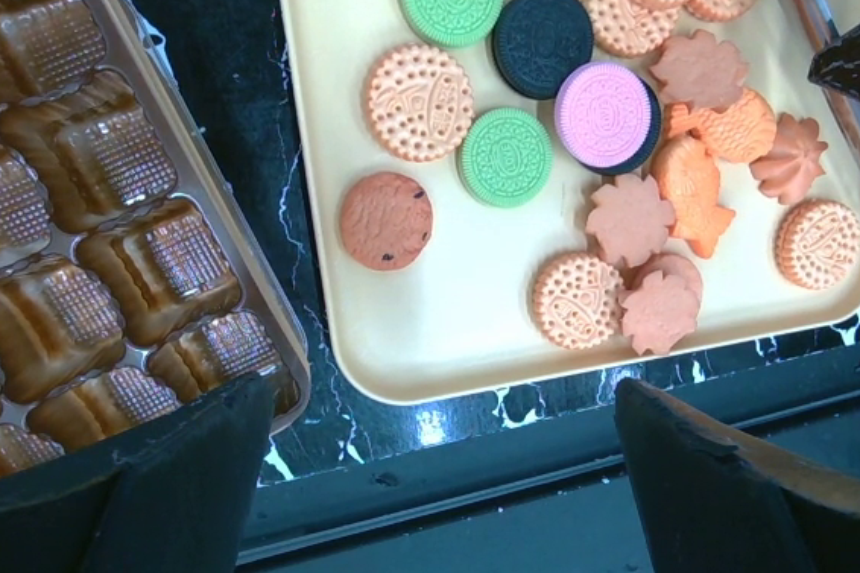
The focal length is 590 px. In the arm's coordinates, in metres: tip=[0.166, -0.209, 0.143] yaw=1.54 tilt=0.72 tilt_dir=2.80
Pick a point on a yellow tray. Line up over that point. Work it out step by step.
Yellow tray: at (423, 324)
Where the gripper would land: (374, 305)
Offset right in the picture ≈ 0.022 m
Offset up in the picture ≈ -0.009 m
Picture right, in the arm's axes = (cos(yaw), sin(yaw)) = (cos(1.54), sin(1.54)) = (0.031, 1.000)
Picture up, in the arm's axes = (-sin(yaw), cos(yaw)) = (-1.000, 0.031)
Move = offset right × picture right + offset up × picture up = 0.022 × (0.031, 1.000) + (-0.009) × (-1.000, 0.031) = (0.010, 0.022) m
Goal = tip + move = (0.166, -0.209) + (0.010, 0.022) = (0.176, -0.187) m
Length of the move = √(0.010² + 0.022²) = 0.024 m
Lined up before the move (within 0.02 m)? 0.024 ≥ 0.02, so no
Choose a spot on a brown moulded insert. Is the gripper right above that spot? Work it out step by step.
Brown moulded insert: at (88, 246)
Where the gripper would land: (374, 305)
Offset right in the picture ≈ -0.103 m
Offset up in the picture ≈ 0.031 m
Picture right, in the arm's axes = (cos(yaw), sin(yaw)) = (cos(1.54), sin(1.54)) = (0.031, 1.000)
Picture up, in the arm's axes = (-sin(yaw), cos(yaw)) = (-1.000, 0.031)
Move = offset right × picture right + offset up × picture up = -0.103 × (0.031, 1.000) + 0.031 × (-1.000, 0.031) = (-0.034, -0.102) m
Goal = tip + move = (0.166, -0.209) + (-0.034, -0.102) = (0.132, -0.311) m
Length of the move = √((-0.034)² + (-0.102)²) = 0.108 m
Lined up (within 0.02 m)? 0.108 ≥ 0.02, so no
